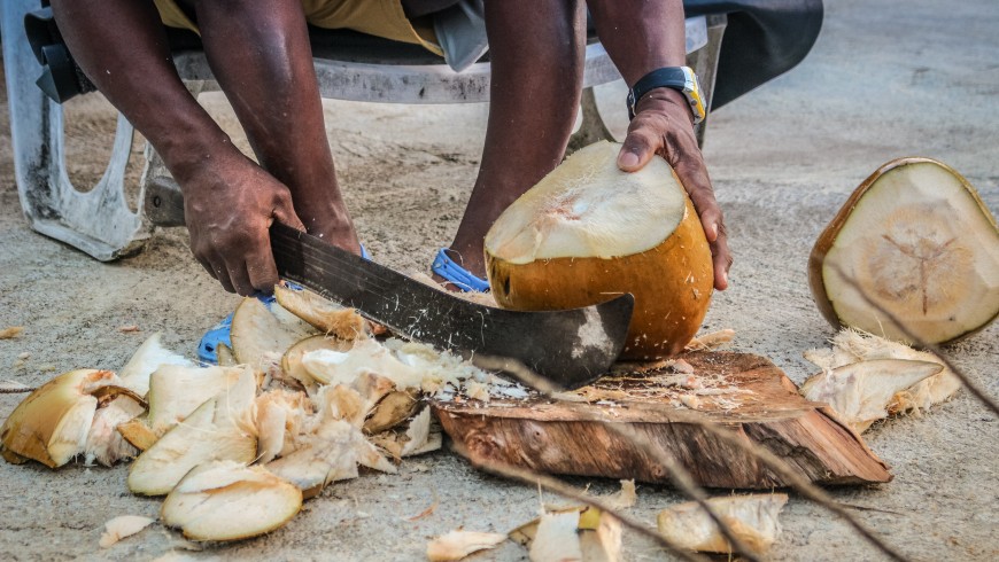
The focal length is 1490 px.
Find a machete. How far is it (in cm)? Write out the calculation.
Location: (454, 315)
Opposite edges: (275, 260), (616, 357)
Apparent size = √((616 - 275)² + (357 - 260)²) = 355 px
Actual size ≈ 32.1 cm
Distance = focal length · actual size / apparent size = 1490 · 32.1 / 355 = 134.7 cm
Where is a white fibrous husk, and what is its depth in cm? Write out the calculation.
Location: (889, 350)
Opposite edges: (806, 351), (953, 393)
Apparent size = √((953 - 806)² + (393 - 351)²) = 153 px
Actual size ≈ 15.3 cm
Distance = focal length · actual size / apparent size = 1490 · 15.3 / 153 = 149.0 cm
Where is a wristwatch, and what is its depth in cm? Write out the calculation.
Location: (670, 82)
Opposite edges: (633, 86), (699, 91)
Apparent size = √((699 - 633)² + (91 - 86)²) = 66 px
Actual size ≈ 6.7 cm
Distance = focal length · actual size / apparent size = 1490 · 6.7 / 66 = 151.3 cm
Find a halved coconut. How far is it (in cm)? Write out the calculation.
Location: (608, 248)
Opposite edges: (500, 216), (713, 285)
Apparent size = √((713 - 500)² + (285 - 216)²) = 224 px
Actual size ≈ 20.5 cm
Distance = focal length · actual size / apparent size = 1490 · 20.5 / 224 = 136.4 cm
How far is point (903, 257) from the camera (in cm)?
155.5
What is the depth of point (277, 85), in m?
1.455
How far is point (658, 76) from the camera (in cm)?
150.4
